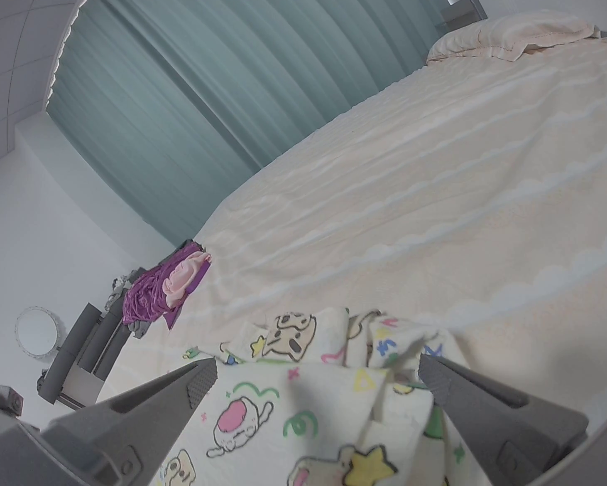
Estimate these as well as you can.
what is distance of the spot at (334,69) to the camera
Reply in plain English.
Estimated at 44.6in.
What is the depth value of the spot at (488,171)? Reply in plain English.
About 6.2in from the camera.
Compute the depth of the spot at (373,222) in camera coordinates. Reply in plain English.
It's about 8.6in away.
What's the distance to the spot at (415,204) from the camera position? Reply in plain English.
I'd estimate 7.7in.
